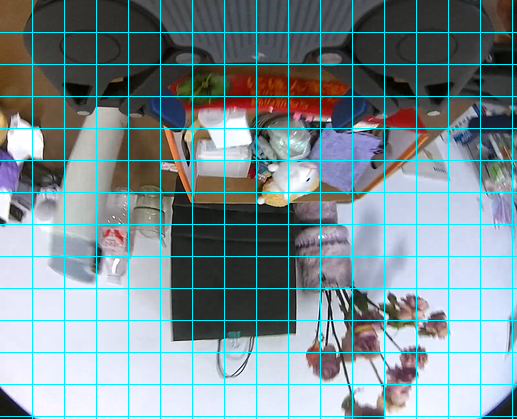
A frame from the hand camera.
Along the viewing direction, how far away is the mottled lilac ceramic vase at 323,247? Roughly 50 centimeters.
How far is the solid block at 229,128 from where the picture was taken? Roughly 31 centimeters.
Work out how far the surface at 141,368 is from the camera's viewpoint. Roughly 37 centimeters.
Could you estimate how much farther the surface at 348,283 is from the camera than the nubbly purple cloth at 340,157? Roughly 10 centimeters.
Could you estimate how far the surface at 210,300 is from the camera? Roughly 39 centimeters.
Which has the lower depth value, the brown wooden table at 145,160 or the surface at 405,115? The surface at 405,115.
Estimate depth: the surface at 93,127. Roughly 25 centimeters.
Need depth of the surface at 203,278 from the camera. Roughly 41 centimeters.
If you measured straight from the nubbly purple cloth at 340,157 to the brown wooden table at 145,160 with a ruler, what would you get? Roughly 35 centimeters.
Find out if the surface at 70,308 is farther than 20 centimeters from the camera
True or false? True.
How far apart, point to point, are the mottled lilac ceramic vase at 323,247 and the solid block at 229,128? Roughly 34 centimeters.
